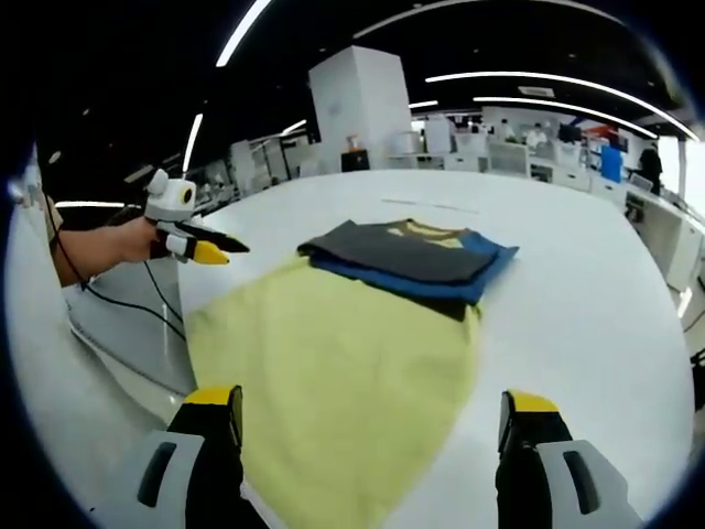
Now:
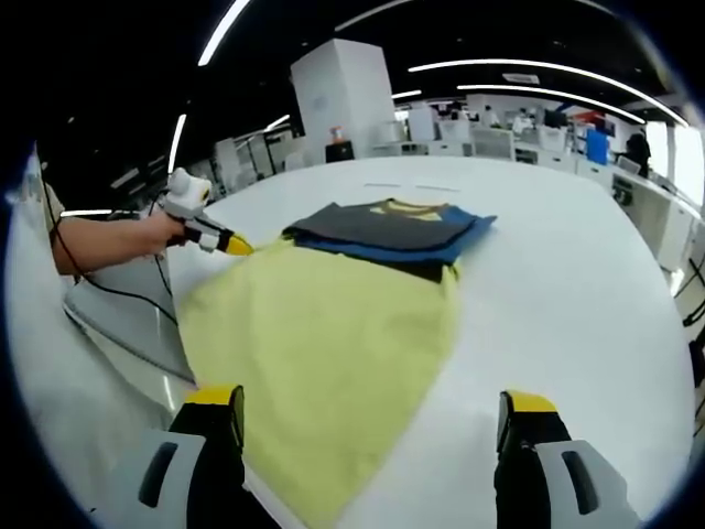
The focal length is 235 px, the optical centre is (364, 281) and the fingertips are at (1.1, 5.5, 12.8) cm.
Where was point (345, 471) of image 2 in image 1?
[359, 515]
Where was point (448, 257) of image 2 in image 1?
[472, 295]
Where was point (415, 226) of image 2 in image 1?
[436, 254]
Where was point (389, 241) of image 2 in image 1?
[409, 270]
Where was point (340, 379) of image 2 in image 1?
[358, 423]
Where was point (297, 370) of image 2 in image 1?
[313, 409]
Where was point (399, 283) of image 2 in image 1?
[420, 320]
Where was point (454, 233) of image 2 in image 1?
[478, 266]
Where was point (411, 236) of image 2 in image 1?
[432, 266]
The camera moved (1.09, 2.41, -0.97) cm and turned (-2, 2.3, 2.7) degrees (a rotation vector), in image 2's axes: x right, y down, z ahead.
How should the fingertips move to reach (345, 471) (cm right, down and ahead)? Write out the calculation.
In image 1: (359, 515)
Lens distortion: too large to triangulate
Depth by eye ≈ 9.8 cm
Right of the camera ≈ -1.0 cm
Down from the camera ≈ 10.5 cm
From the fingertips = (right, down, depth) - fingertips = (-1.0, 10.5, 9.8) - (1.1, 5.5, 12.8) = (-2.1, 5.0, -3.0) cm
Between the fingers? no
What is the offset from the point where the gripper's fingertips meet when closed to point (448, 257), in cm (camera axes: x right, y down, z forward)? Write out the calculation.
In image 1: (472, 295)
Lens distortion: small
With the camera's turn undone = (472, 295) rotated by (2, -2.3, -2.7) degrees = (461, 282)
Disparity in y = 282 - 257 = 25 px
Pixels from centre = 282 - 281 = 1 px
Depth = (focal length * move down - pixels from centre * move ahead) / disparity = (235 * 2.41 - 1 * (-0.97)) / 25 = (566.35 - (-0.97)) / 25 = 567.32 / 25 = 22.7 cm
Right of the camera ≈ 8.6 cm
Down from the camera ≈ -2.4 cm
From the fingertips = (right, down, depth) - fingertips = (8.6, -2.4, 22.7) - (1.1, 5.5, 12.8) = (7.5, -7.9, 9.9) cm
Between the fingers? no
